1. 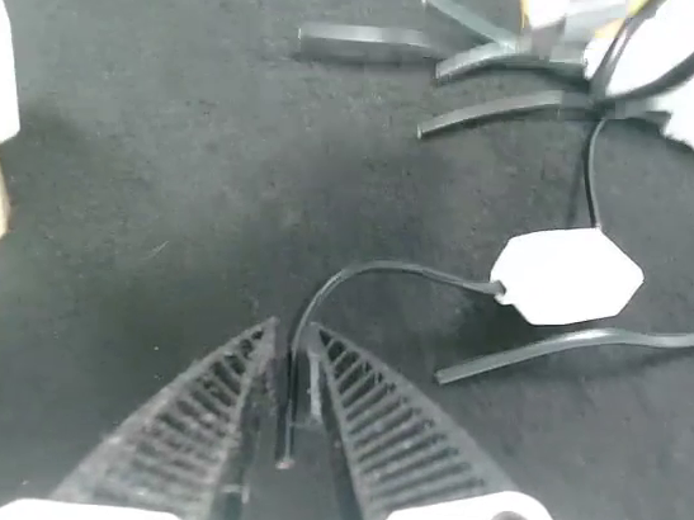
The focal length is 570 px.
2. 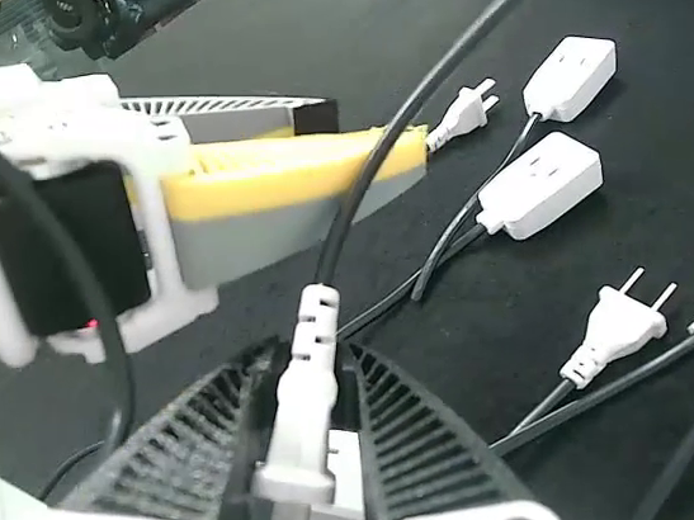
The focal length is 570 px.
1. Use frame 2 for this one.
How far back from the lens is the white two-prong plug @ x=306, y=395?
11.0 centimetres
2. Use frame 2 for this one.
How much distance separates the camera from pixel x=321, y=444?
10.5 centimetres
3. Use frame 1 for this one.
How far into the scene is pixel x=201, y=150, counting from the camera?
19.6 centimetres
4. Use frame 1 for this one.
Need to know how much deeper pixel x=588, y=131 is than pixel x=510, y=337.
3.7 centimetres
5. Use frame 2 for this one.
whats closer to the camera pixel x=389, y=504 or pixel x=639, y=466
pixel x=389, y=504
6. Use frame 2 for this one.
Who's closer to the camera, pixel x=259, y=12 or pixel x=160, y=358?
pixel x=160, y=358
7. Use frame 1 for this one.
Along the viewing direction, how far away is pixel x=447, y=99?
23.3 centimetres
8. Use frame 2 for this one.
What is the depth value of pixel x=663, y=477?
17.7 centimetres
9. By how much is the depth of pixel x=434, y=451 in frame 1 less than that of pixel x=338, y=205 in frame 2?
3.0 centimetres
